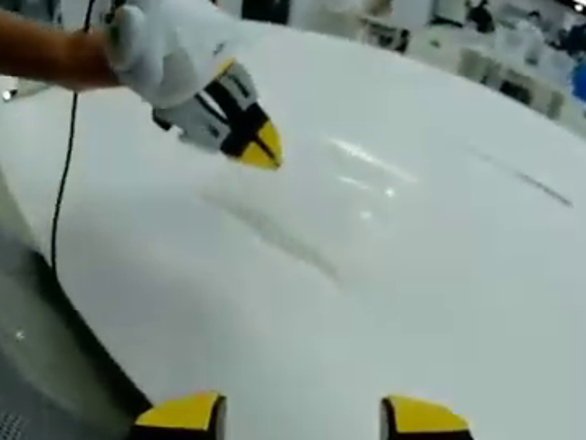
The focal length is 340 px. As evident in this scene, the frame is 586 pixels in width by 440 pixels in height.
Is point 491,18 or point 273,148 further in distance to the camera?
point 491,18

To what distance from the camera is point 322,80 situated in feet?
2.310

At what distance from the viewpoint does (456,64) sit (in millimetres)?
1924

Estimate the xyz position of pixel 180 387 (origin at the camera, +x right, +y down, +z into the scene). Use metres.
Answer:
(-0.074, 0.109, 0.198)

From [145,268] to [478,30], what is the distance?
563.9 centimetres

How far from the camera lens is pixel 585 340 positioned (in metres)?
0.237

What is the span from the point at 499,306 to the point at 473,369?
0.265ft

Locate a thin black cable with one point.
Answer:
(67, 150)

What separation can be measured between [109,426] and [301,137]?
41.9 centimetres

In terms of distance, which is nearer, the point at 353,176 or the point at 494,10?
the point at 353,176

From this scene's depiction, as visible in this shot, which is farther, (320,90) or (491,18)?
(491,18)

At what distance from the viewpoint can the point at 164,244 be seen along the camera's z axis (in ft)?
0.969

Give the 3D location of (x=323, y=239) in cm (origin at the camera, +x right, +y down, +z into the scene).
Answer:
(2.9, 1.8, 32.0)

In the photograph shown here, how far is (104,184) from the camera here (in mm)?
357

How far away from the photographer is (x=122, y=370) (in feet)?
0.666

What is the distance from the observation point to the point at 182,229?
12.31 inches

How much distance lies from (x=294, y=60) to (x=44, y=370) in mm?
847

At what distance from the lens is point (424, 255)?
315 millimetres
